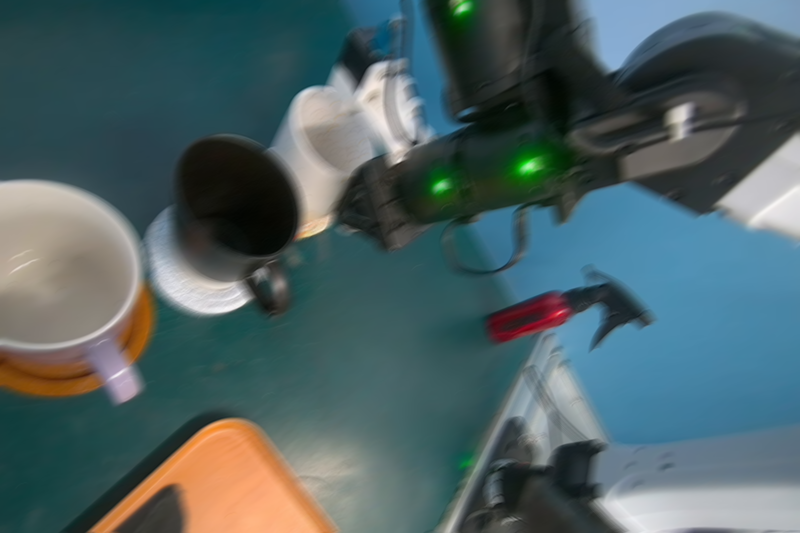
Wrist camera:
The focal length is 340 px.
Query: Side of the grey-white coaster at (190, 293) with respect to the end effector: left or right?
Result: left
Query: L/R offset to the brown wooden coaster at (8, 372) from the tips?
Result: left: 0.218 metres
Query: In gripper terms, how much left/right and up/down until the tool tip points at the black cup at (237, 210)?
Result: left: 0.098 metres; up: 0.021 metres
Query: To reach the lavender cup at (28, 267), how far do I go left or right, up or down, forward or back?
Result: left: 0.211 metres; up: 0.007 metres; forward: 0.149 metres
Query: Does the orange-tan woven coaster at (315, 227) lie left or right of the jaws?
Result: left
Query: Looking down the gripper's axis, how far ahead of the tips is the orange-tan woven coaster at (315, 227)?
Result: 0.316 metres
